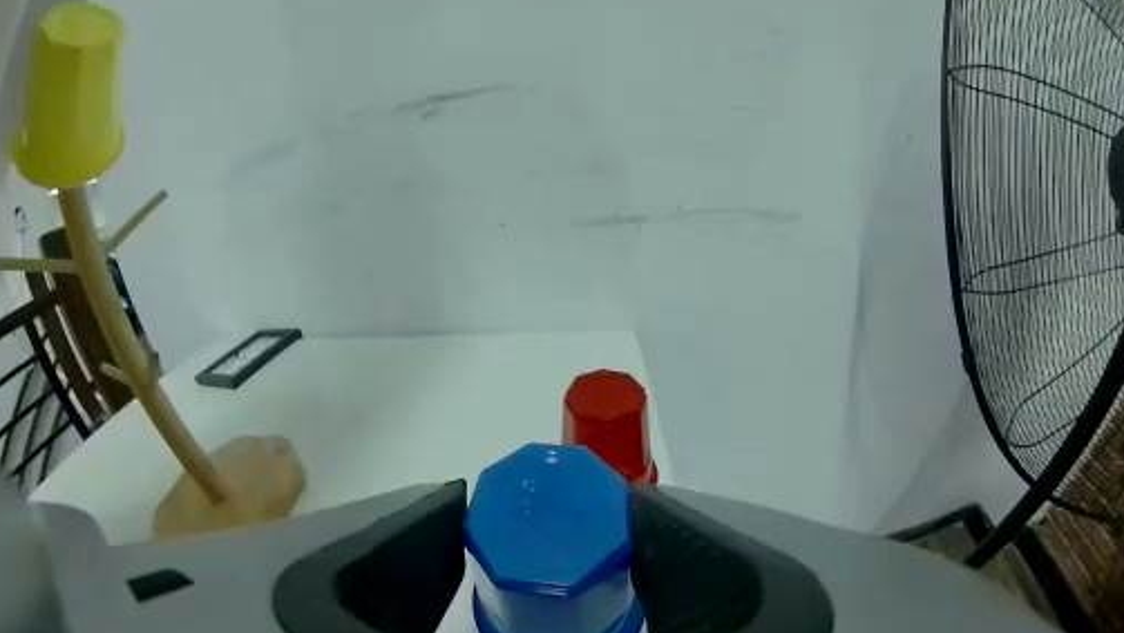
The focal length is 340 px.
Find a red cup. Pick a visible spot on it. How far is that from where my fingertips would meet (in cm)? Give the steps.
Where the fingertips would meet: at (529, 486), depth ≈ 10.7 cm
Red cup: at (606, 421), depth ≈ 17.8 cm
Forward = object depth − fingertip depth = 17.8 − 10.7 = 7.1 cm
Right of the fingertips ≈ 3.7 cm
Down from the fingertips ≈ -0.2 cm
Straight-line distance = √(forward² + right² + down²) = √(7.1² + 3.7² + (-0.2)²) = 8.0 cm
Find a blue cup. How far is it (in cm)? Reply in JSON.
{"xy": [553, 560], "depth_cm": 7.3}
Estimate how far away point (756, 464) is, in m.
0.485
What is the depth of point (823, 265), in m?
0.351
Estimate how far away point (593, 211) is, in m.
0.362
